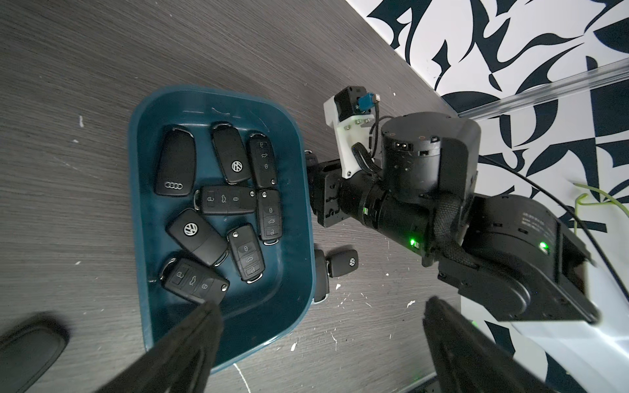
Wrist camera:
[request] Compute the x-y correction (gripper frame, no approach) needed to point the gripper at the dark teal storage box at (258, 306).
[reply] It's 7.6 cm to the left and 15.9 cm down.
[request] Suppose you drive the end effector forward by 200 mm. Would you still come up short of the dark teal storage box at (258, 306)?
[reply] No.
